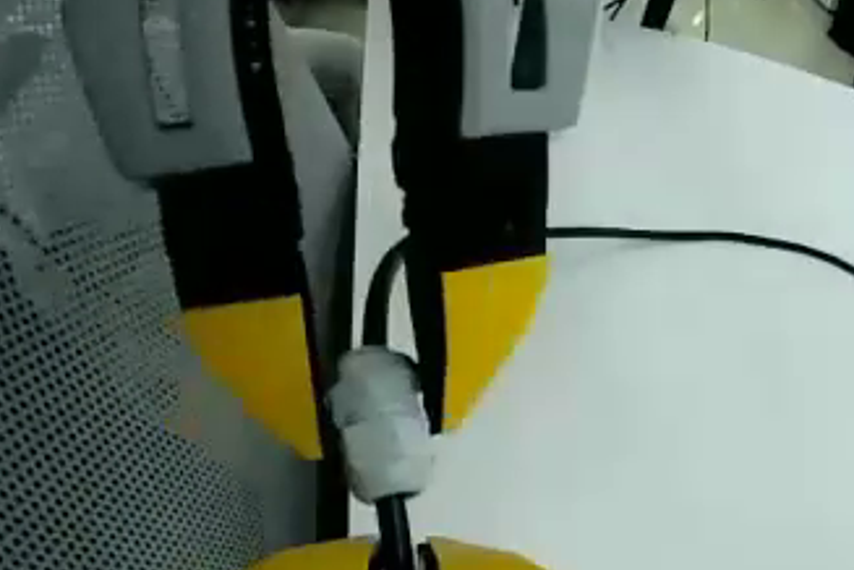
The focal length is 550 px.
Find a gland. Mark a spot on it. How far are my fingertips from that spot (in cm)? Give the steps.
Where the fingertips would meet: pixel (428, 551), depth ≈ 12.5 cm
Gland: pixel (374, 411), depth ≈ 9.8 cm
Ahead = object depth − fingertip depth = 9.8 − 12.5 = -2.7 cm
Right of the fingertips ≈ -1.1 cm
Down from the fingertips ≈ -4.1 cm
Total distance = √(ahead² + right² + down²) = √((-2.7)² + (-1.1)² + (-4.1)²) = 5.0 cm
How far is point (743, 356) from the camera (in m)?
0.295
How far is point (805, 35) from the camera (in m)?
2.376
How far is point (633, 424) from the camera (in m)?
0.268
